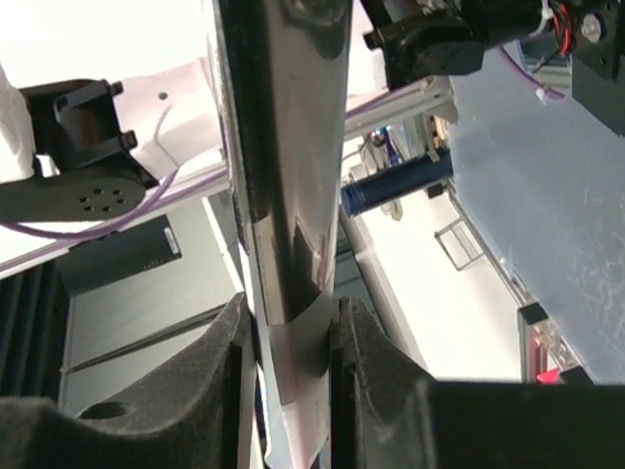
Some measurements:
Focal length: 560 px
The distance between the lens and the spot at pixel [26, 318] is 324.6 centimetres.
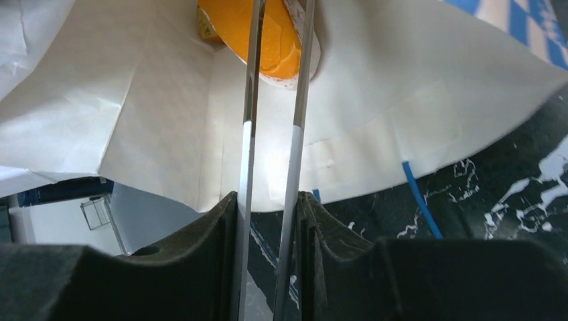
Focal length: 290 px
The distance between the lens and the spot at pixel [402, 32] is 20.9 centimetres.
